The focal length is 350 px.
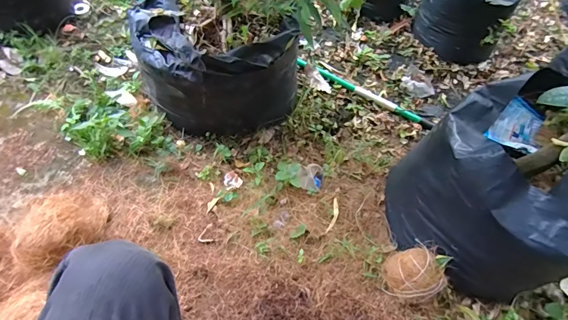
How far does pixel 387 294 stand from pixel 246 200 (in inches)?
13.08

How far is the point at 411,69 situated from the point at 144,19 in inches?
32.36

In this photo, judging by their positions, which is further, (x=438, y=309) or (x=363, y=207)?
(x=363, y=207)

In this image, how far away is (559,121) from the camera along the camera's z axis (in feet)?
2.207

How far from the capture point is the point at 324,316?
0.647m

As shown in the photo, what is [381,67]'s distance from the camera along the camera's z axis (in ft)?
3.704

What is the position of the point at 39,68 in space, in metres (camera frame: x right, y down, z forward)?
(-0.677, -0.252, 0.924)

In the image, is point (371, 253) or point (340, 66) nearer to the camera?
point (371, 253)

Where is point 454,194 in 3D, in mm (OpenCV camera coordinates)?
(278, 55, 590)

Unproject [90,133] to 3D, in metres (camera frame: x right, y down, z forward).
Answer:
(-0.440, -0.061, 0.769)

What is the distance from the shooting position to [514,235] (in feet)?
1.756

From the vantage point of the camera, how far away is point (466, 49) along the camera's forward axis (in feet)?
3.775

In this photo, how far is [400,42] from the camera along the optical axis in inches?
48.02

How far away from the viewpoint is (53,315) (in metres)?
0.286

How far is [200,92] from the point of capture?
699mm

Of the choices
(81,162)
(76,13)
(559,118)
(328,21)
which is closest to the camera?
(559,118)

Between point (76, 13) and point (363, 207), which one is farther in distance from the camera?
point (76, 13)

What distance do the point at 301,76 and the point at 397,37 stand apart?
42.4cm

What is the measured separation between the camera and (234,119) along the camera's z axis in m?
0.804

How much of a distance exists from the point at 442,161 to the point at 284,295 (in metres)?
0.366

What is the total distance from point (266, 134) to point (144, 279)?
614mm

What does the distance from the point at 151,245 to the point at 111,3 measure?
936mm

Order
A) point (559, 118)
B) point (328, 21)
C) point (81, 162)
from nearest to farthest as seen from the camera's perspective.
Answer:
point (559, 118) < point (81, 162) < point (328, 21)
